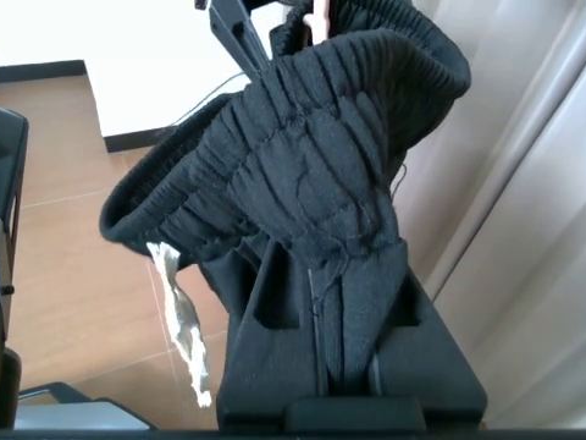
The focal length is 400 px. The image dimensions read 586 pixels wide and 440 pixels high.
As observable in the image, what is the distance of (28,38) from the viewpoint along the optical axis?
6.471ft

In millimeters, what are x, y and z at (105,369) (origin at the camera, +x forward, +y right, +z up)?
(1148, -553, -442)

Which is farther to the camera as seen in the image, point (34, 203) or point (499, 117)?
point (34, 203)

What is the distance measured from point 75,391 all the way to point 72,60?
74.03 inches

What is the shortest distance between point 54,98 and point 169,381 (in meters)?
1.658

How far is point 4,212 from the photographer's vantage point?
44.8cm

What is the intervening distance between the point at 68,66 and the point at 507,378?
2.449 m

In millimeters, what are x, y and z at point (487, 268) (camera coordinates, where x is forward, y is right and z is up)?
(985, 495, -123)

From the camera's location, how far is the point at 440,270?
1108 millimetres

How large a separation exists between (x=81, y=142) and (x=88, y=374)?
1.130 metres

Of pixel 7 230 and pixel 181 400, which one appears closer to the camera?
pixel 7 230

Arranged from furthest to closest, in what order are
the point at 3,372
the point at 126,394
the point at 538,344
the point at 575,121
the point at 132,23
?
the point at 132,23 → the point at 126,394 → the point at 538,344 → the point at 575,121 → the point at 3,372

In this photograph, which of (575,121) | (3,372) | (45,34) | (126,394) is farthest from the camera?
(45,34)

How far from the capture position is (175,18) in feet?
5.046

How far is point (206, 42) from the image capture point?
1647mm

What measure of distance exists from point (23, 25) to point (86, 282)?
1.466 m

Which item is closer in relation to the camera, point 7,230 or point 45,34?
point 7,230

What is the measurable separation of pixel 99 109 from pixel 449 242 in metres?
1.474

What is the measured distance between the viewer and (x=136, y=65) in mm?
1592

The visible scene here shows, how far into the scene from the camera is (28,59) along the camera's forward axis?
2.033m

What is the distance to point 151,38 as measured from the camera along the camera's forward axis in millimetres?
1549

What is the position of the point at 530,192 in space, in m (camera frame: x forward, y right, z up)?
(0.819, 0.503, 0.058)

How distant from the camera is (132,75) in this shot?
161.1 centimetres
